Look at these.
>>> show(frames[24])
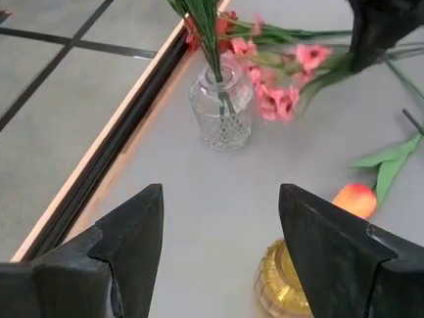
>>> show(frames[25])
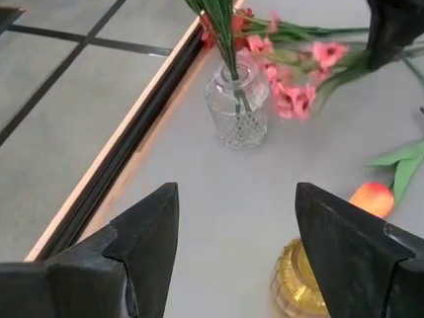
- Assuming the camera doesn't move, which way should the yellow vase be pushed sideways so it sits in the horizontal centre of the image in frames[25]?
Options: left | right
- left
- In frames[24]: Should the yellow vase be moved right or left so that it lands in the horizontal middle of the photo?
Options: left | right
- left
